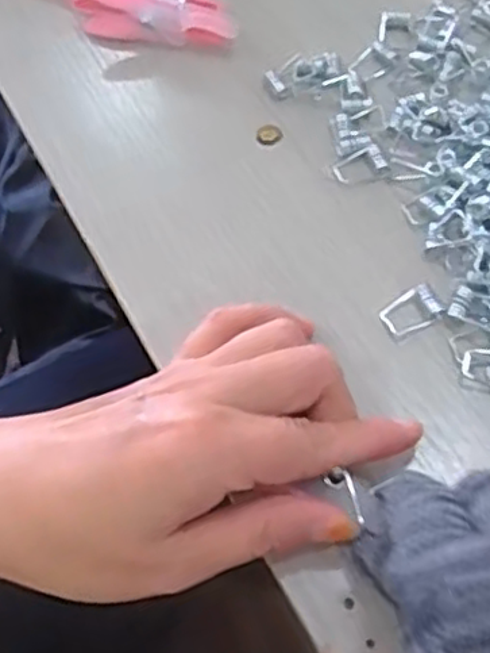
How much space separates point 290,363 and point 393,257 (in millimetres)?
85

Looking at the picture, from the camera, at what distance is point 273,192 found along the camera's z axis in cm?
35.6

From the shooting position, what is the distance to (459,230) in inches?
12.84

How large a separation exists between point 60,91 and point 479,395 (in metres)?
0.246

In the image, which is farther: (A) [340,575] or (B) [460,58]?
(B) [460,58]

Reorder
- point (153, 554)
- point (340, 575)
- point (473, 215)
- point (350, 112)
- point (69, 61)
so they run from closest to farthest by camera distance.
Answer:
point (153, 554)
point (340, 575)
point (473, 215)
point (350, 112)
point (69, 61)

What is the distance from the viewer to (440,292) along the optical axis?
1.057 feet

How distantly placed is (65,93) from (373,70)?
151mm

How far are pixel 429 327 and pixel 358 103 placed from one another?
0.115 metres

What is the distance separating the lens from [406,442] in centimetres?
28.4

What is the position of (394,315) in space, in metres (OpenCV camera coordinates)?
(0.059, -0.004, 0.322)

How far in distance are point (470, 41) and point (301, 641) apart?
1.186 ft

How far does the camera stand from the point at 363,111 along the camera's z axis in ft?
1.191

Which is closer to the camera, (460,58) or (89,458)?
(89,458)

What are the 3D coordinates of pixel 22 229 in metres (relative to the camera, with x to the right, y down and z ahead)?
(-0.219, -0.096, 0.799)

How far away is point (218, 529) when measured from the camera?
263mm

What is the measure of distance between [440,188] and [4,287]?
36.72 inches

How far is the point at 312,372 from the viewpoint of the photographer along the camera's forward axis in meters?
0.274

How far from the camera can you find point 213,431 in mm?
250

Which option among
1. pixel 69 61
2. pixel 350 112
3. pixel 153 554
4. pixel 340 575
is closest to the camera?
pixel 153 554

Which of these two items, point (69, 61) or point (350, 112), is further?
point (69, 61)

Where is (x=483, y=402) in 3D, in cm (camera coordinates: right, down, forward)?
(8.9, 2.8, 30.7)

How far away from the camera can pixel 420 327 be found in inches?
12.54
